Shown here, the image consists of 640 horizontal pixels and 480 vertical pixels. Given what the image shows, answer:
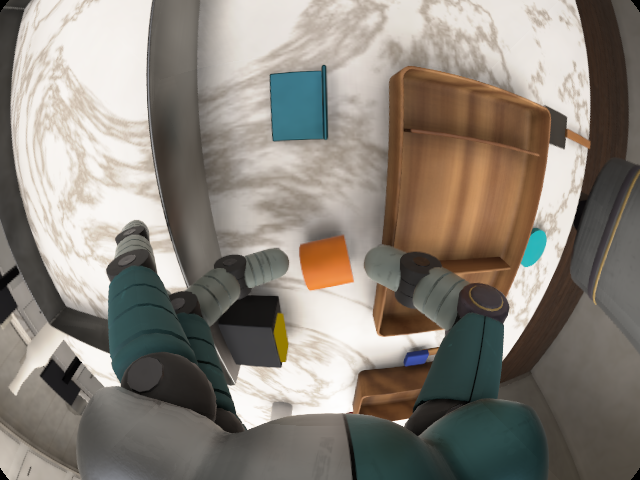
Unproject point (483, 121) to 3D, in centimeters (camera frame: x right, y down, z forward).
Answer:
(15.5, -11.2, 16.7)

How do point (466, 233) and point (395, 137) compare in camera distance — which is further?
point (466, 233)

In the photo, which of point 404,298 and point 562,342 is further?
point 562,342

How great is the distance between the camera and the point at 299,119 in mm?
176

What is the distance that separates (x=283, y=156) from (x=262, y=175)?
25mm

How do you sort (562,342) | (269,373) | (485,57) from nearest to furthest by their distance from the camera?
(485,57)
(269,373)
(562,342)

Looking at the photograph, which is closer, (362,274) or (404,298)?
(404,298)

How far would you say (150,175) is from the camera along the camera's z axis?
7.70 inches

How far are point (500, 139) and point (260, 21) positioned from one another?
0.25 meters

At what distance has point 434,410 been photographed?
6.5 centimetres

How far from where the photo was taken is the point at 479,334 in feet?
0.29

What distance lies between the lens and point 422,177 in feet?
0.64

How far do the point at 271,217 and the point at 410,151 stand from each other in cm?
13.9

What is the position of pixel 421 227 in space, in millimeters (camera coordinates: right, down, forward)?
(99, -12, 217)

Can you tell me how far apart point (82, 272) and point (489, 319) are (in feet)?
1.72

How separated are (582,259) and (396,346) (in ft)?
1.50

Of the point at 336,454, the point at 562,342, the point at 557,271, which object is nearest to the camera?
the point at 336,454

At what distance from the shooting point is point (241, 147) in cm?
18.8

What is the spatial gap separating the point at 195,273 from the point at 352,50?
9.01 inches

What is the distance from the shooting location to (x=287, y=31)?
0.14 meters

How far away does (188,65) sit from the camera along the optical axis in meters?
0.14

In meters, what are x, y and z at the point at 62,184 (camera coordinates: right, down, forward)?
(-0.375, -0.081, 0.190)

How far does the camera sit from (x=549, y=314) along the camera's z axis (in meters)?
1.71
